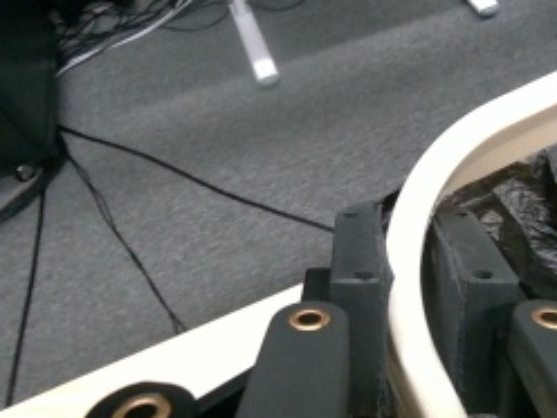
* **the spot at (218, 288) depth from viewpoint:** 1.17 metres.
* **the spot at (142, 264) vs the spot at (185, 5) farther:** The spot at (185, 5).
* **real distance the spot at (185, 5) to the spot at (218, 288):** 1.10 metres.
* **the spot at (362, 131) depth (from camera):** 1.34 metres.
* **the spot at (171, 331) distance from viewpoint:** 1.14 metres.
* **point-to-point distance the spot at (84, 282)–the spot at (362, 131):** 0.81 metres.
